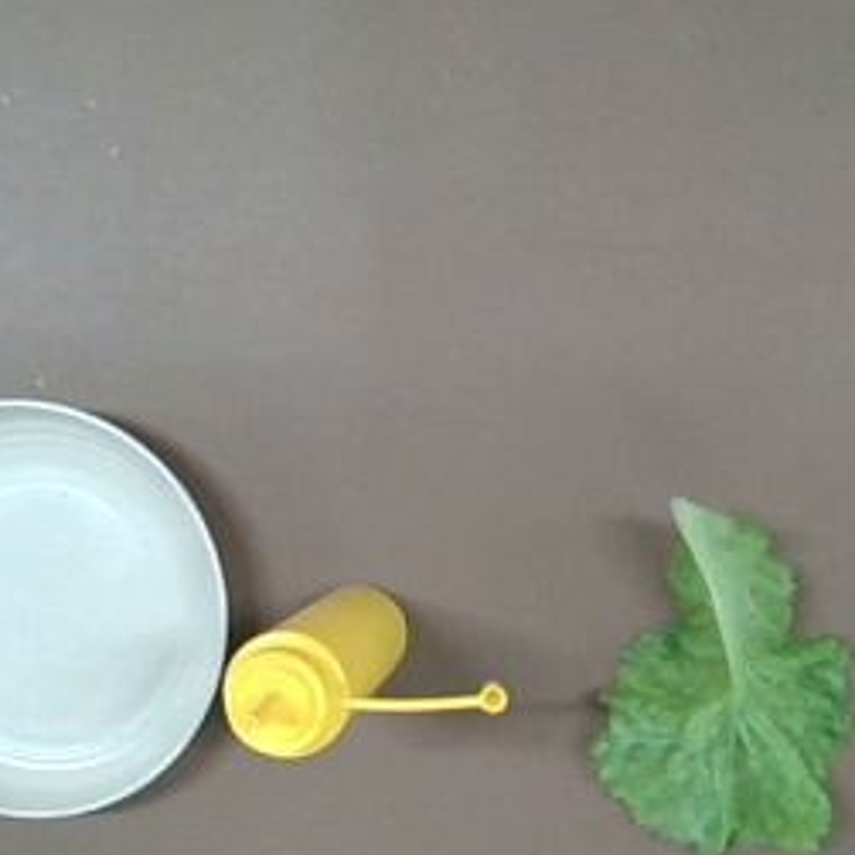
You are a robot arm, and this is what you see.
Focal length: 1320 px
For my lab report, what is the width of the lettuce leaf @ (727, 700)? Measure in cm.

The lettuce leaf @ (727, 700): about 10.7 centimetres.

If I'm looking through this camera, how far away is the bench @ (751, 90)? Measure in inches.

That's 23.1 inches.

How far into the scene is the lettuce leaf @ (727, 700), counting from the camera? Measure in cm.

About 59.0 centimetres from the camera.

